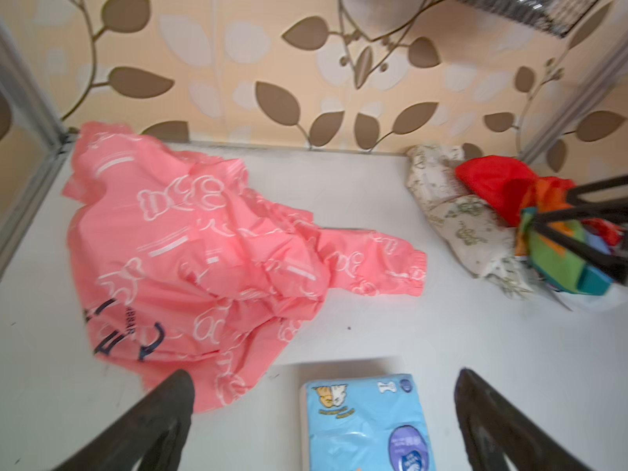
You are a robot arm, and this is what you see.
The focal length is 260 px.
Euclidean the spot at pixel <79, 340>–the spot at pixel <167, 439> (meters) ... 0.35
range to the spot at pixel <104, 84> (meters) ... 0.50
the spot at pixel <565, 152> z-depth (meters) ... 0.72
distance from camera to the spot at pixel <79, 340> (meters) ... 0.33
depth reading for the spot at pixel <167, 439> (meters) ... 0.08
the spot at pixel <424, 299> z distance from camera (meters) ... 0.44
camera proximity the spot at pixel <183, 179> vs the spot at pixel <225, 19> ... spot at pixel <183, 179>
